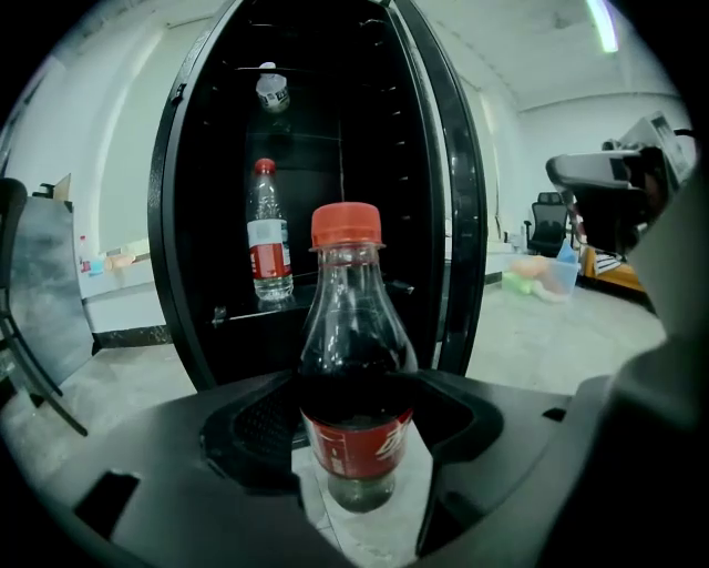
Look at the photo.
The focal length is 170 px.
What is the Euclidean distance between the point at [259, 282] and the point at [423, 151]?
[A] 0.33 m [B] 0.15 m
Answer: A
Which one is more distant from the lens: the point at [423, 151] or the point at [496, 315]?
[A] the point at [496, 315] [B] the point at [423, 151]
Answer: A
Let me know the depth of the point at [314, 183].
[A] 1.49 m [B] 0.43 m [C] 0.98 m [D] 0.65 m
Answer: B
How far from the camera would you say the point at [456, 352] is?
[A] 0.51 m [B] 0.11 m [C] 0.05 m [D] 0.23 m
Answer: D
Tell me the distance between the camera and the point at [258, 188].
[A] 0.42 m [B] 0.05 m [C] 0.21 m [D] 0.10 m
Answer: C
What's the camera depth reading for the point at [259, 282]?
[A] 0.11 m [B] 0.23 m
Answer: B
